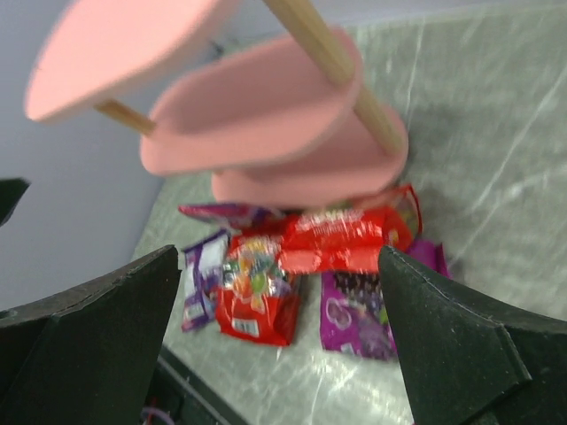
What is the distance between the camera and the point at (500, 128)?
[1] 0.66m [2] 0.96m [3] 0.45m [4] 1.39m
[3]
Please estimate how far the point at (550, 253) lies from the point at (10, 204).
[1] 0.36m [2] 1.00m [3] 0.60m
[3]
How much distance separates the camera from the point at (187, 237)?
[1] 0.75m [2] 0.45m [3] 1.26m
[1]
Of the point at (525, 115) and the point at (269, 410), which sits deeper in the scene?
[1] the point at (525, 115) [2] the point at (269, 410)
[2]
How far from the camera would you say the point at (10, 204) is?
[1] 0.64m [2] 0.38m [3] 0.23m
[2]
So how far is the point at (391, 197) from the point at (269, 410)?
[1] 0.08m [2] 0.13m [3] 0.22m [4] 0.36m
[4]
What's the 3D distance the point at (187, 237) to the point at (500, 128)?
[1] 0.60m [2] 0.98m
[1]
